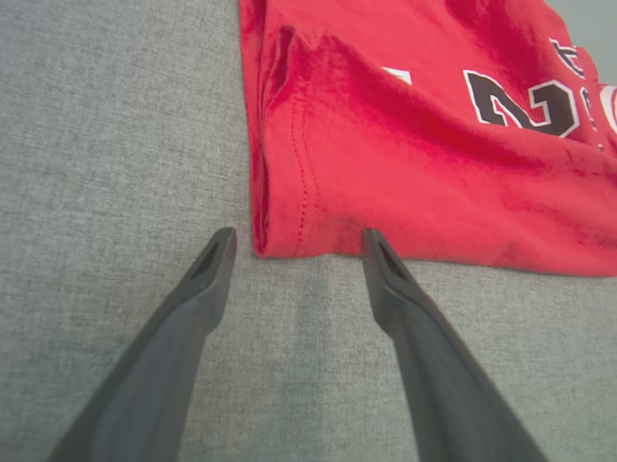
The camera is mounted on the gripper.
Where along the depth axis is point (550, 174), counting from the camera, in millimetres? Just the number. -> 187
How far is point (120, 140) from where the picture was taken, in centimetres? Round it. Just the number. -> 10
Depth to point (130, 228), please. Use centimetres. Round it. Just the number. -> 10
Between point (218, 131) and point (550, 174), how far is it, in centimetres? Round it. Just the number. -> 19
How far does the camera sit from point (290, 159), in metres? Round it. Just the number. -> 0.12
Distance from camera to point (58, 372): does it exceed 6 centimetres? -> Yep
